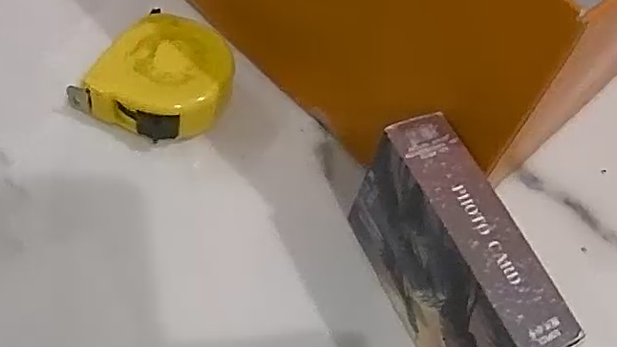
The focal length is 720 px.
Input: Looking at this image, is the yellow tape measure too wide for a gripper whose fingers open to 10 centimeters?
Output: no
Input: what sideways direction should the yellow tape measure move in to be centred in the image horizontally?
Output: right
